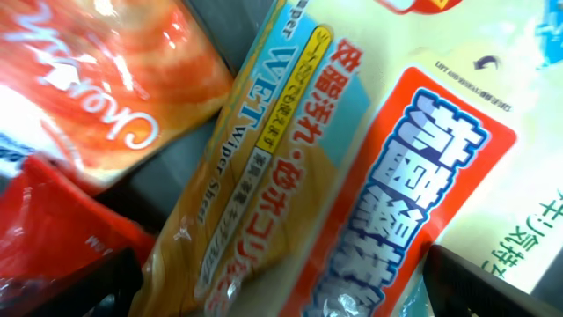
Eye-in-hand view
Operator: In OpenGL-style texture coordinates with v = 0 at the bottom of the image, which has the greater v, the red pouch near (62,230) or the snack packet near (153,74)?
[a] the red pouch
[b] the snack packet
Robot: b
Operator: Suppose the snack packet near (153,74) is to be moved into the red pouch near (62,230)'s column of the photo. Is the needed shift toward the left?
[a] no
[b] yes
Robot: b
Operator: Suppose the photo fades out column by column, beginning on the left. Is the red pouch near (62,230) gone before the middle of the picture?
[a] yes
[b] no
Robot: a
Operator: In standard image coordinates, where y grows downward, which of the red pouch near (62,230) or the snack packet near (153,74) has the smaller y value?
[a] the red pouch
[b] the snack packet
Robot: b
